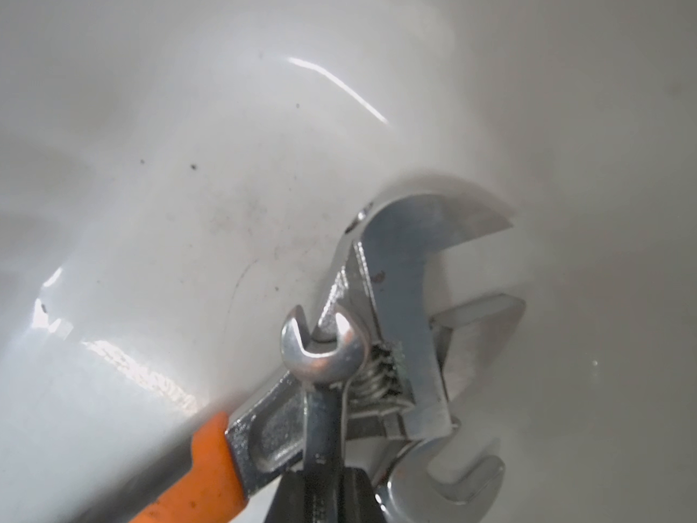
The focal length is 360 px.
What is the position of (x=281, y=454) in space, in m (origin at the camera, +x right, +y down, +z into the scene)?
(-0.017, 0.045, 0.088)

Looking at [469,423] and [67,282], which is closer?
[67,282]

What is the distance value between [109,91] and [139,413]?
7.5cm

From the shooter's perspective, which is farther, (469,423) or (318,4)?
(469,423)

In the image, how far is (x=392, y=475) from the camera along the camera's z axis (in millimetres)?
97

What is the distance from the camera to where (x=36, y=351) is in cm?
8.7

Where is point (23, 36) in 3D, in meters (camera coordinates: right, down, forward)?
(-0.063, -0.040, 0.066)

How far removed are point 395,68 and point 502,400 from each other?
0.092 m

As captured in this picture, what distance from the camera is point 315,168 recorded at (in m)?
0.087

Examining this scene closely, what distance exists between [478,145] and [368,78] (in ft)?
0.103

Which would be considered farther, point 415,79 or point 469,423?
point 469,423

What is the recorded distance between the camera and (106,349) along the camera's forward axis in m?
0.089

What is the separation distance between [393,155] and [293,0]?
0.038 meters

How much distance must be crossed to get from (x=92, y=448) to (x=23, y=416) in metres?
0.019

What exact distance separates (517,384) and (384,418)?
0.150 ft

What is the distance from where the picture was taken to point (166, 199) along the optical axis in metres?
0.083

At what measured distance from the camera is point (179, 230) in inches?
3.36

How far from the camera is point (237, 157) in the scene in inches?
3.30

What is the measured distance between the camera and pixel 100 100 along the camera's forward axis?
0.244 feet

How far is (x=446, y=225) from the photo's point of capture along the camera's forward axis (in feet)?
0.293

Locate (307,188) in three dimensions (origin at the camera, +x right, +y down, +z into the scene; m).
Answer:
(-0.010, -0.016, 0.088)
